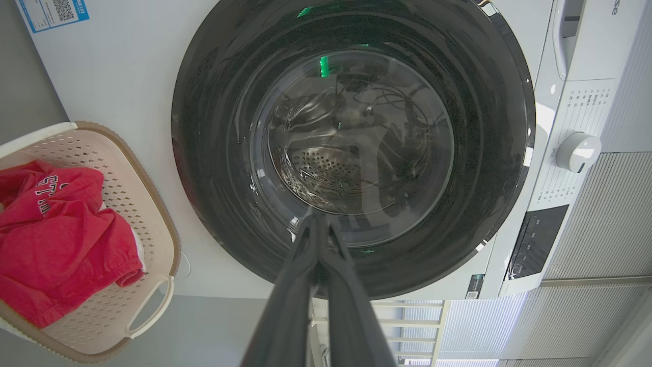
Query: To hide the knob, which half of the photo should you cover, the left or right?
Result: right
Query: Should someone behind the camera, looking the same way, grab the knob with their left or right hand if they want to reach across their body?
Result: left
